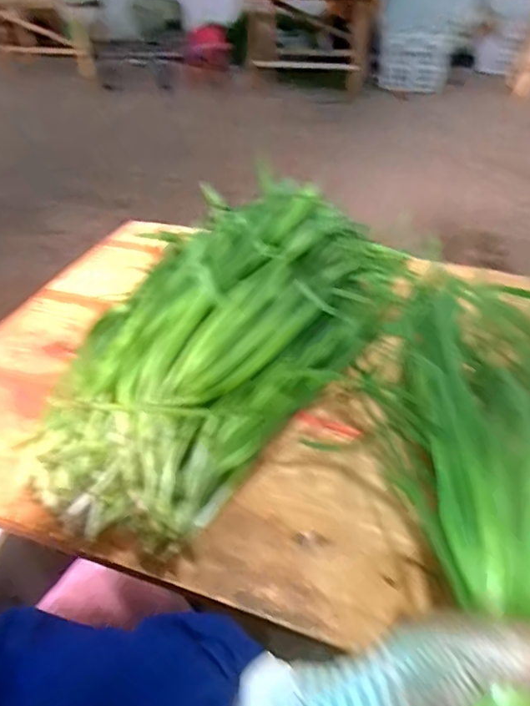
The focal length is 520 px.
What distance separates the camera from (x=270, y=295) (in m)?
0.459

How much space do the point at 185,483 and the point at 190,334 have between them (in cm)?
11.8

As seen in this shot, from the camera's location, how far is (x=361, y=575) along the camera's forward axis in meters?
0.329

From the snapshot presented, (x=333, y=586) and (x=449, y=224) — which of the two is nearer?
(x=333, y=586)

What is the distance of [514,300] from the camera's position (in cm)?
55.8

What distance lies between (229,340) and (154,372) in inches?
2.61

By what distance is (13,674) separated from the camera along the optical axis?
0.239 m

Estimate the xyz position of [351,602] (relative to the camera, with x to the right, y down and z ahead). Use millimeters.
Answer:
(53, 151, 317)

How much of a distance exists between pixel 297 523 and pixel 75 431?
0.167 metres

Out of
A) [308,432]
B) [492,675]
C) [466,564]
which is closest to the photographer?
[492,675]

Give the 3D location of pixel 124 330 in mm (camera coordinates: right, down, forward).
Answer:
(-113, -18, 418)

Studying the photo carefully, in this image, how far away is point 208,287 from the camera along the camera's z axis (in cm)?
44.1

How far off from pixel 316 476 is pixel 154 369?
0.470 feet

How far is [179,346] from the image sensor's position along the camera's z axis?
395 mm

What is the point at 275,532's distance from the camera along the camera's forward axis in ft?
1.156

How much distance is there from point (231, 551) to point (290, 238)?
1.060ft

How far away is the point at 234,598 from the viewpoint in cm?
31.8

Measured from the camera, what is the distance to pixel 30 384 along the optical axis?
1.553 ft

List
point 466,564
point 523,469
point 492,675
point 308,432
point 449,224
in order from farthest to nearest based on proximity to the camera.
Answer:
point 449,224, point 308,432, point 523,469, point 466,564, point 492,675

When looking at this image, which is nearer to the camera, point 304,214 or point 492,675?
point 492,675

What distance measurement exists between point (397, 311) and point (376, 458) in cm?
19.0

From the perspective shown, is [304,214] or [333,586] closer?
[333,586]

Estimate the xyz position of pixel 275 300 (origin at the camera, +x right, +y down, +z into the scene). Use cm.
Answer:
(1.0, -4.7, 45.9)
